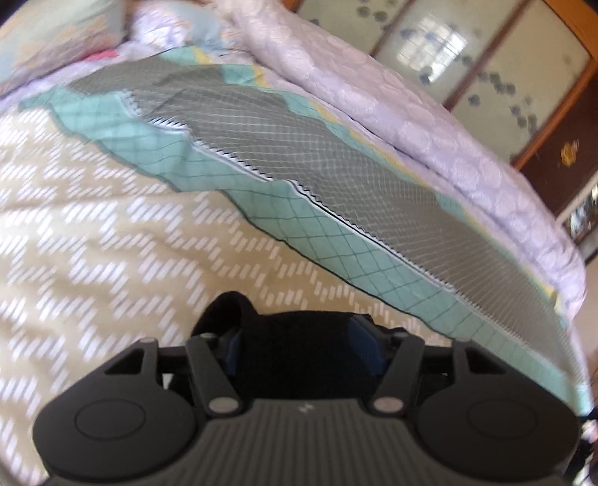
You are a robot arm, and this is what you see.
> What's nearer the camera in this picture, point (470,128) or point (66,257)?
point (66,257)
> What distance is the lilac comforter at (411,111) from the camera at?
70.6 centimetres
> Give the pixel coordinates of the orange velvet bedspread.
I'd need a view that shows the orange velvet bedspread, and this one doesn't.
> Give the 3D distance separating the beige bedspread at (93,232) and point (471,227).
62.9 centimetres
